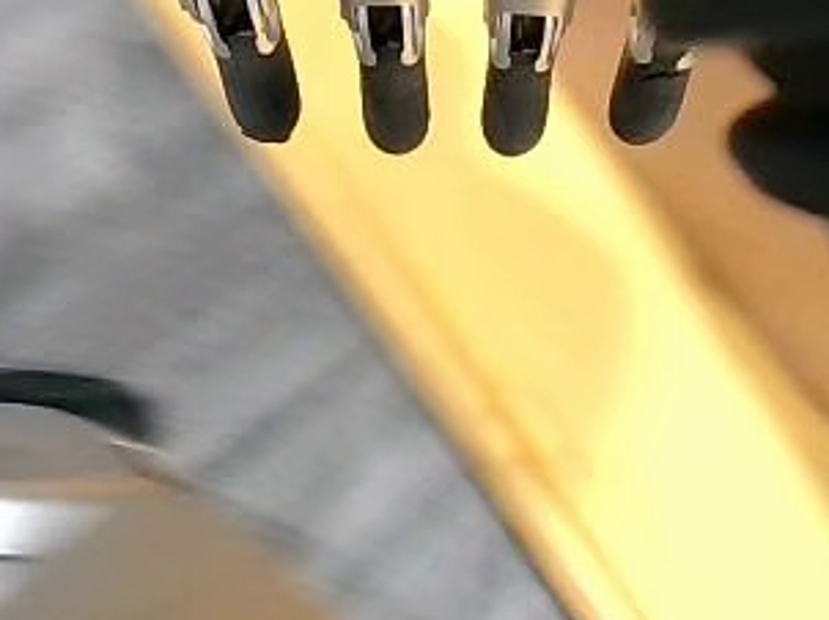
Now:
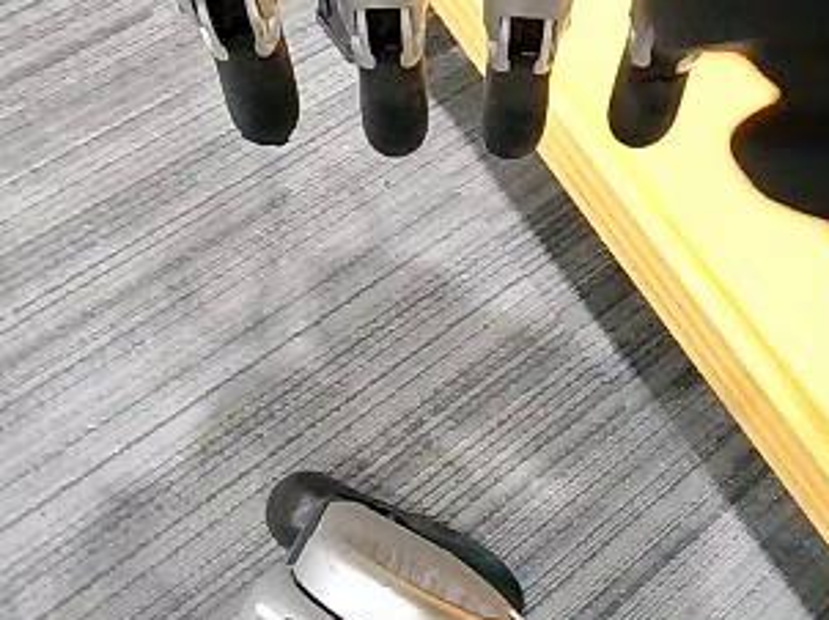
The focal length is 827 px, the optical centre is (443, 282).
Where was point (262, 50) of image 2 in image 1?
on the gripper
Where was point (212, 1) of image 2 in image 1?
on the gripper
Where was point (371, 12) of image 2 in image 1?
on the gripper
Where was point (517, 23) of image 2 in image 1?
on the gripper
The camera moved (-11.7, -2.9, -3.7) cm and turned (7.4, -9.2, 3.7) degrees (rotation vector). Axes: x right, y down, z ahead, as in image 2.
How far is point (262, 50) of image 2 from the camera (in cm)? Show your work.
In image 1: it moves with the camera, so can't triangulate
Estimated depth ≈ 14.4 cm
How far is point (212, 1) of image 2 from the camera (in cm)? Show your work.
In image 1: it moves with the camera, so can't triangulate
Estimated depth ≈ 12.6 cm
